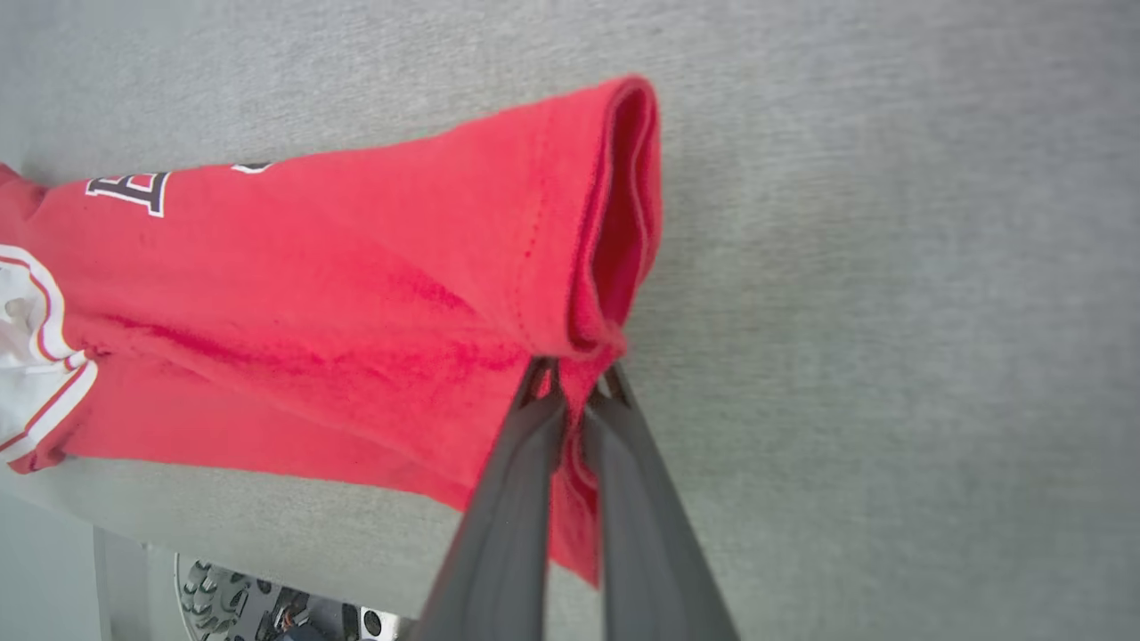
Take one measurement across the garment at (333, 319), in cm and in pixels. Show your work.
Actual span ≈ 13.2 cm
Endpoints: (310, 156), (357, 482)
Span in pixels = sqrt((357 - 310)^2 + (482 - 156)^2) = 329 px
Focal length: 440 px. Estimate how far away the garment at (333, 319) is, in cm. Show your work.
Distance = focal length * actual span / span in pixels = 440 * 13.2 / 329 = 17.7 cm
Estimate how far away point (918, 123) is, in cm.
11.7
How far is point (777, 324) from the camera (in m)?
0.131
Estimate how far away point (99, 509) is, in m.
0.268
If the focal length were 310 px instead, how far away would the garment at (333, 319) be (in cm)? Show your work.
Distance = focal length * actual span / span in pixels = 310 * 13.2 / 329 = 12.4 cm
